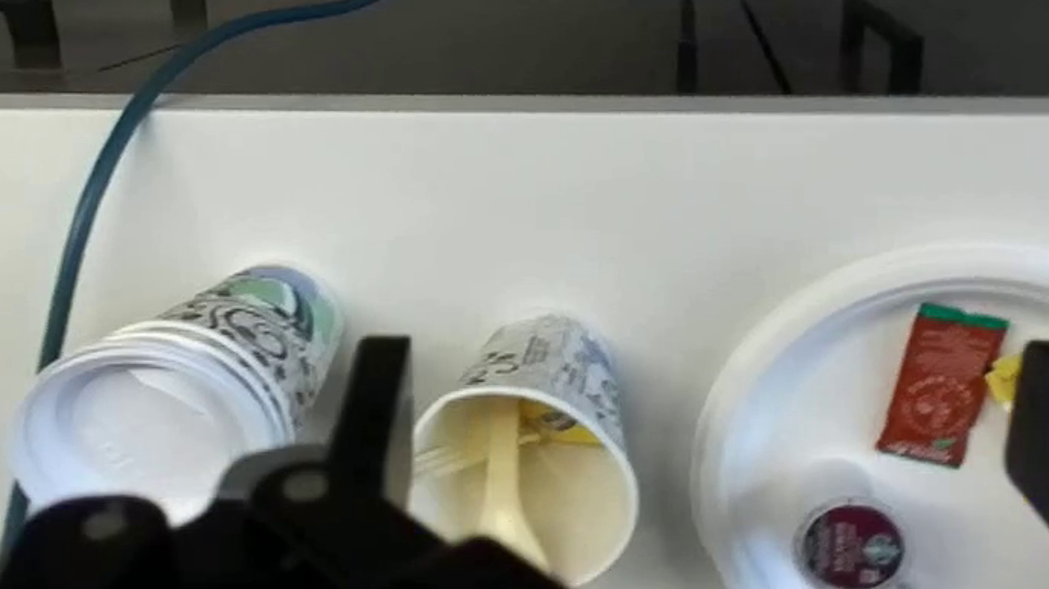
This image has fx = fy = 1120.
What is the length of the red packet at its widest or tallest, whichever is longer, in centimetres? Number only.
6.7
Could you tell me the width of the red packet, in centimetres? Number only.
3.5
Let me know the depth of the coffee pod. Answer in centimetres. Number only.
45.5
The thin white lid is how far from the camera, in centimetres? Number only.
40.1
